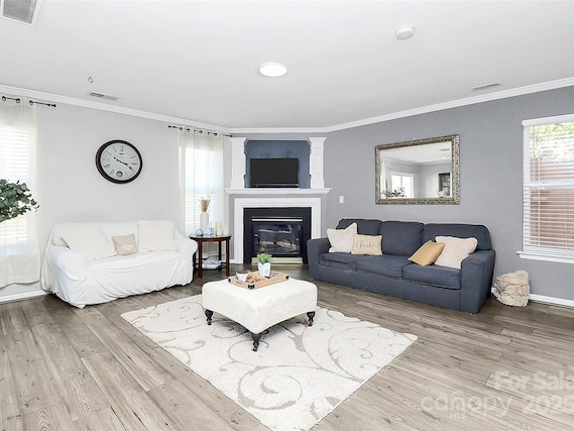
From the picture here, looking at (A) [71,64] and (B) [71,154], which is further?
(B) [71,154]

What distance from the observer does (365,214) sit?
5244 millimetres

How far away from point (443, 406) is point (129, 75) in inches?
153

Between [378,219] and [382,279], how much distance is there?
54.1 inches

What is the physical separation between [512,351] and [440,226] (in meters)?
1.97

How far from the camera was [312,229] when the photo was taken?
5.76 meters

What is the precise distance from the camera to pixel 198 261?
4.80m

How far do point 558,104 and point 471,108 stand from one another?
86 cm

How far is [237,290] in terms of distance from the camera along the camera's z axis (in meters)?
2.76

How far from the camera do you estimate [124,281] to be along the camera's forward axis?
3.68m

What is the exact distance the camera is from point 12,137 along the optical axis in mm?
3577

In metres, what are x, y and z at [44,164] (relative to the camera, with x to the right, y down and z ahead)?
(-3.04, -0.64, 3.83)

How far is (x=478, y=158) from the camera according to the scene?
4168mm

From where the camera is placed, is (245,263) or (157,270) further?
(245,263)

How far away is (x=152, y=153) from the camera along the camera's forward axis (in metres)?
4.81

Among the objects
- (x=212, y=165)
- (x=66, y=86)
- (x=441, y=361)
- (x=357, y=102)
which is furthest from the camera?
(x=212, y=165)

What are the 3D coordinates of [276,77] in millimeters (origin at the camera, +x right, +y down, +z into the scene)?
(-112, -1479, 3360)

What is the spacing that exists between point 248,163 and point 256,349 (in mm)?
3890

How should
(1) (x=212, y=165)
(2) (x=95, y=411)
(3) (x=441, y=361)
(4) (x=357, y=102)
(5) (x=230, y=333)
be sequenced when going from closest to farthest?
(2) (x=95, y=411), (3) (x=441, y=361), (5) (x=230, y=333), (4) (x=357, y=102), (1) (x=212, y=165)

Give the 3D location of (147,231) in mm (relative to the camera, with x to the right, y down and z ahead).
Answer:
(-1940, 225, 4302)

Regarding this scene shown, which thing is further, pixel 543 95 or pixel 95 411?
pixel 543 95

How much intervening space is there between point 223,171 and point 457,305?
410cm

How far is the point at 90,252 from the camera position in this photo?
144 inches
